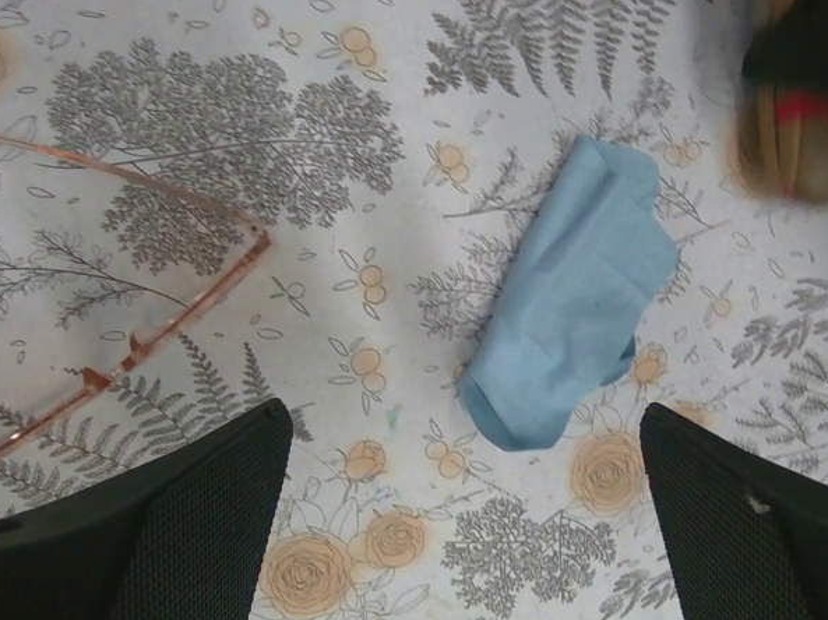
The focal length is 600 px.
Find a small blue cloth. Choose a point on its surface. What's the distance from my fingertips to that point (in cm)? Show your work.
Where the fingertips would meet: pixel (467, 414), depth ≈ 14.9 cm
Small blue cloth: pixel (594, 266), depth ≈ 27.1 cm
Forward = object depth − fingertip depth = 27.1 − 14.9 = 12.2 cm
Right of the fingertips ≈ 5.5 cm
Down from the fingertips ≈ -5.1 cm
Total distance = √(forward² + right² + down²) = √(12.2² + 5.5² + (-5.1)²) = 14.3 cm
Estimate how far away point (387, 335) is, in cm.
25.9
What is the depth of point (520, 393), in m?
0.26
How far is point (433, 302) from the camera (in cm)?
26.2
